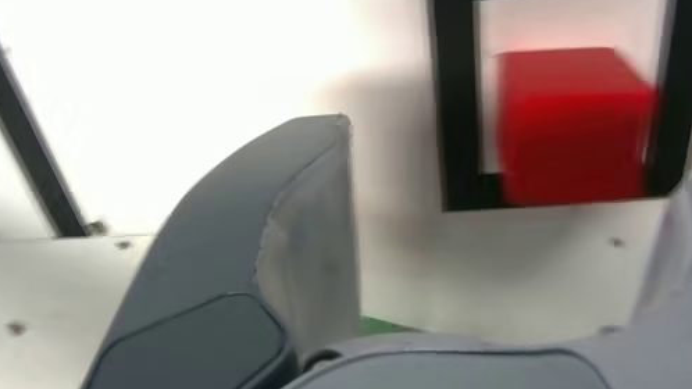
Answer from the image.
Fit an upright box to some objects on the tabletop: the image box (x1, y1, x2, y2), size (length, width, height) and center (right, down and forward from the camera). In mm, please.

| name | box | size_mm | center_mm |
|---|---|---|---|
| red cube | [495, 47, 656, 206] | [42, 37, 46] | [71, -26, 181] |

